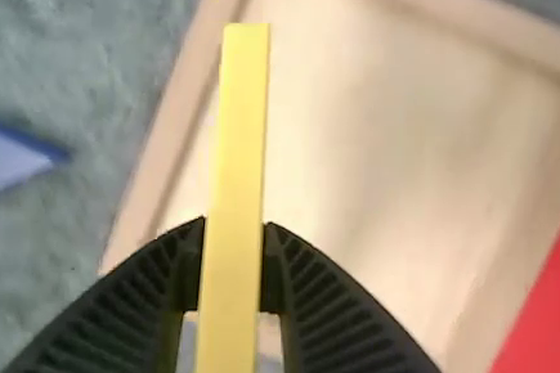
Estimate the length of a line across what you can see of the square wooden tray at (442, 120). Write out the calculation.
Physical span ≈ 12.7 cm
Edges: (170, 81), (558, 230)
Span in pixels = sqrt((558 - 170)^2 + (230 - 81)^2) = 416 px
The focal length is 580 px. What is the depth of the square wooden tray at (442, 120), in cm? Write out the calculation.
Depth = focal length * physical span / span in pixels = 580 * 12.7 / 416 = 17.7 cm
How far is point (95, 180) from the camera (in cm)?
19.6
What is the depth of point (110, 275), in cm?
10.5
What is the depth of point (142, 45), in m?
0.188
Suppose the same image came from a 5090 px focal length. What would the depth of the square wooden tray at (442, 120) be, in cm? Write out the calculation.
Depth = focal length * physical span / span in pixels = 5090 * 12.7 / 416 = 155.4 cm
